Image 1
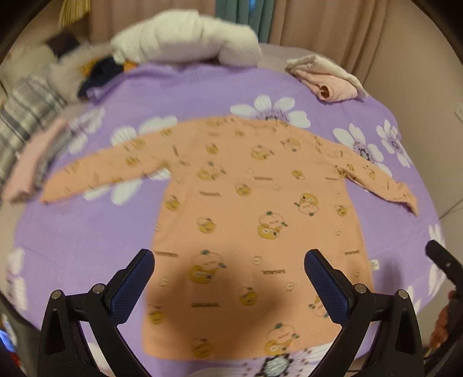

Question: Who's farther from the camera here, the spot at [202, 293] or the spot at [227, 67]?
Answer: The spot at [227, 67] is the more distant one.

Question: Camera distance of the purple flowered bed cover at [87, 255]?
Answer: 214 mm from the camera.

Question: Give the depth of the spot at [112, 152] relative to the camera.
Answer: I'd say 314 mm.

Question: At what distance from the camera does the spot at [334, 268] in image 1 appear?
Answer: 223 mm.

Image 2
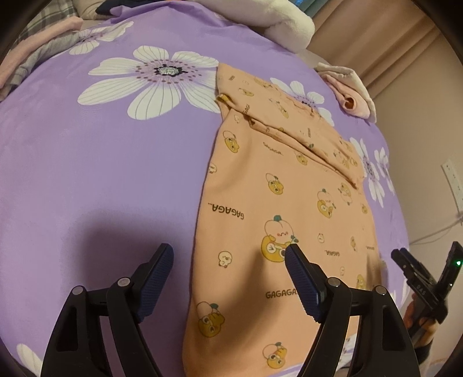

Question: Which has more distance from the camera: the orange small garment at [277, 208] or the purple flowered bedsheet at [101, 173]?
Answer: That's the orange small garment.

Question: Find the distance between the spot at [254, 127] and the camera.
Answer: Around 217 mm.

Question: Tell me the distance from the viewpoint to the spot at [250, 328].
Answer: Roughly 110 mm.

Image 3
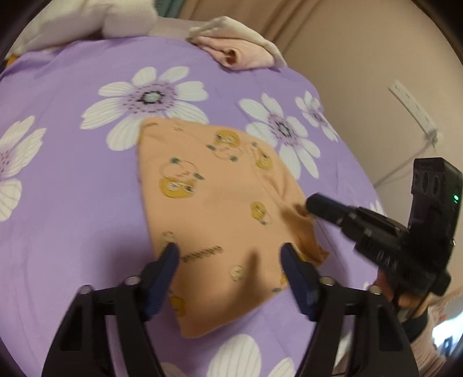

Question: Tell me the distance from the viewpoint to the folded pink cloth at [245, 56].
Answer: Around 354 mm.

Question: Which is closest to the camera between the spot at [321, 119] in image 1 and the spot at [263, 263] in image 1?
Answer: The spot at [263, 263] in image 1 is closest.

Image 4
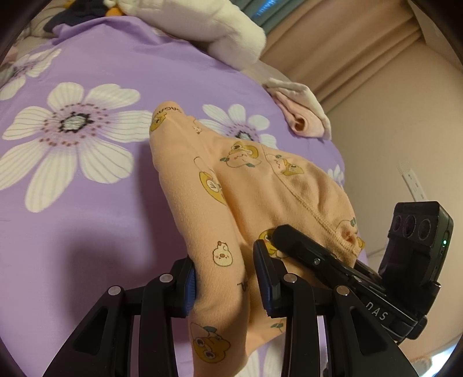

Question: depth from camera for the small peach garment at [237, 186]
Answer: It's 155 mm away.

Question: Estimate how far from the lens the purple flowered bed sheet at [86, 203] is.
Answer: 135 mm, roughly.

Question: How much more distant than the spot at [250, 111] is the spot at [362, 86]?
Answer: About 575 mm.

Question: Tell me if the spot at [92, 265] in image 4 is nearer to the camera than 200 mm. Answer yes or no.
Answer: Yes.

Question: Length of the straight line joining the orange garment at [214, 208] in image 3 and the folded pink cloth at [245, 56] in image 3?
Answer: It comes to 422 mm.

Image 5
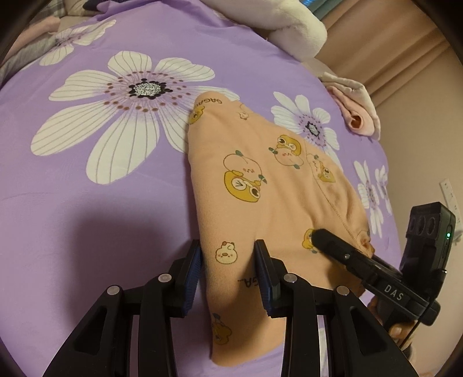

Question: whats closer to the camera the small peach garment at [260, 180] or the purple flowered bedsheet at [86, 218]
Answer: I'd say the purple flowered bedsheet.

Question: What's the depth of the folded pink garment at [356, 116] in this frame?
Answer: About 425 mm.

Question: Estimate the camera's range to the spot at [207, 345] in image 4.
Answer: About 77 mm from the camera.

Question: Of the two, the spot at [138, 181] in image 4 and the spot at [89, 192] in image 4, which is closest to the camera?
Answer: The spot at [89, 192] in image 4 is nearer the lens.

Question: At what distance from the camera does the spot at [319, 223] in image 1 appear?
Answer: Close to 258 mm.

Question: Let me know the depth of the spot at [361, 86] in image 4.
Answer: 1035 mm or so.

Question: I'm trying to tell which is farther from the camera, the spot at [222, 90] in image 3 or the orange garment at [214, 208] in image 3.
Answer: The spot at [222, 90] in image 3 sits farther back.

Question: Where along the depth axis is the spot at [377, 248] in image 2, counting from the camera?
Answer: 266 mm.

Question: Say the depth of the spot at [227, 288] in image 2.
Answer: Around 119 mm.

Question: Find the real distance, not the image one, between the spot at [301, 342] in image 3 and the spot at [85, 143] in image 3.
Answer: About 373 mm, straight-line.

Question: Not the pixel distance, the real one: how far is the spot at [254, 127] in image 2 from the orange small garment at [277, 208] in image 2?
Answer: Around 112 mm, point to point.

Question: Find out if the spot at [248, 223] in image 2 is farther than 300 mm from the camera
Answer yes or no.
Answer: No.

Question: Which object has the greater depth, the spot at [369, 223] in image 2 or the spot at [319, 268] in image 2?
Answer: It's the spot at [369, 223] in image 2.

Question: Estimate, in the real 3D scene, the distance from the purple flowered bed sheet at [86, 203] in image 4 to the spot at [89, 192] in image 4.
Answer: 13 mm or so.

